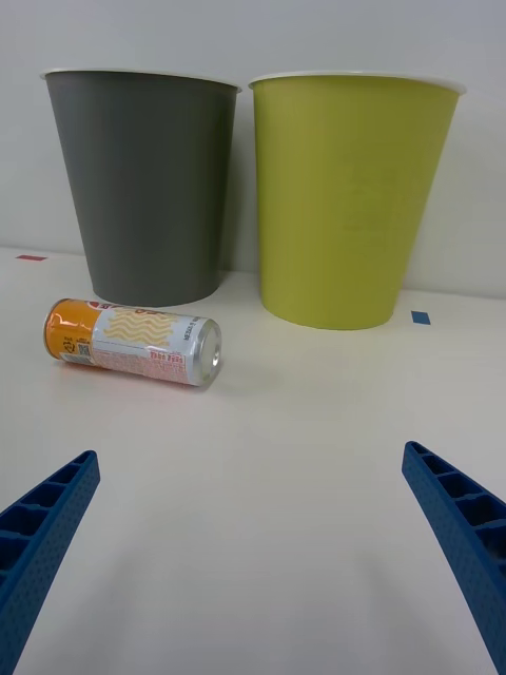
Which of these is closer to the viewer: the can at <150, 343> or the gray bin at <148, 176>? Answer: The can, it seems.
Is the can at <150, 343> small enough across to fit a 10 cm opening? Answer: Yep.
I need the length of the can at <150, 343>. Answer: That's around 141 mm.
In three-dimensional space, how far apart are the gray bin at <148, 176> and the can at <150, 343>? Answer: 192 mm
